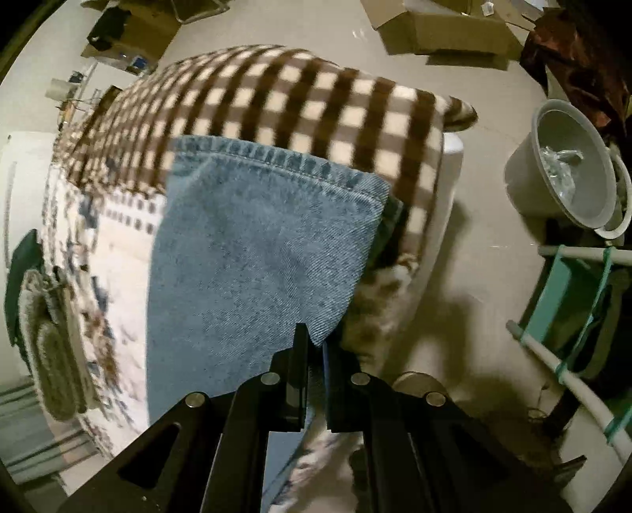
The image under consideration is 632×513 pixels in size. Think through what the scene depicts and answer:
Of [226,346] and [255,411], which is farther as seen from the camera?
[226,346]

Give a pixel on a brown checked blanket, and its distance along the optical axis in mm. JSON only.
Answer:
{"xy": [316, 103], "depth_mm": 173}

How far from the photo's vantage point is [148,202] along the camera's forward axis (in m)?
0.214

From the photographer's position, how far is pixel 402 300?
7.84 inches

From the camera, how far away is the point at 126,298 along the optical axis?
246 millimetres

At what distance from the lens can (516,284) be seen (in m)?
0.570

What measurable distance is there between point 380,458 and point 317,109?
0.731 ft

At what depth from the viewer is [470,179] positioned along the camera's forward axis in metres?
0.597

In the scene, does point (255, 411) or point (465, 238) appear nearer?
point (255, 411)

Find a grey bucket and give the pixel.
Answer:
(569, 166)

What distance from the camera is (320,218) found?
14.3 cm

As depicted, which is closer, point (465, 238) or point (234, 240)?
point (234, 240)

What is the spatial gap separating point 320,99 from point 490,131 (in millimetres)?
749

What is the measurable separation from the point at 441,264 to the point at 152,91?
0.789 meters

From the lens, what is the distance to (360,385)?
0.073 meters

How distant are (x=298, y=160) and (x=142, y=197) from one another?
0.199m

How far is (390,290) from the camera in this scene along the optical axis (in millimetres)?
192

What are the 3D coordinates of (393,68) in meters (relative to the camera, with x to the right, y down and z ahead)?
(0.281, -0.727, 0.620)

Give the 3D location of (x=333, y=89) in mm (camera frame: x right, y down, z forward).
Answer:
(16, -157, 169)
